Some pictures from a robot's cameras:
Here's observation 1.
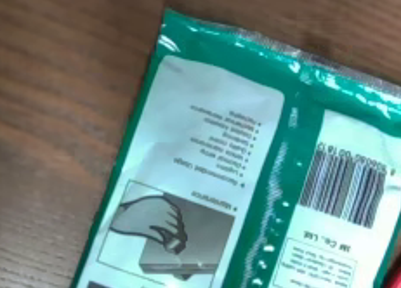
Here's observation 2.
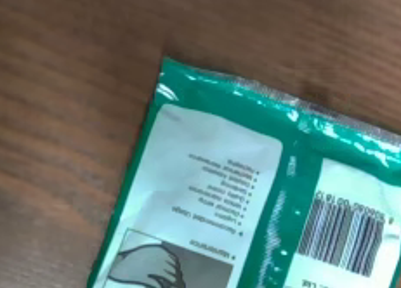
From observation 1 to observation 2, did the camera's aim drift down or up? Up.
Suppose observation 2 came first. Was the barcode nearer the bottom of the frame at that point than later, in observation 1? Yes.
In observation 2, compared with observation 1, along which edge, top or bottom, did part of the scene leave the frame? Bottom.
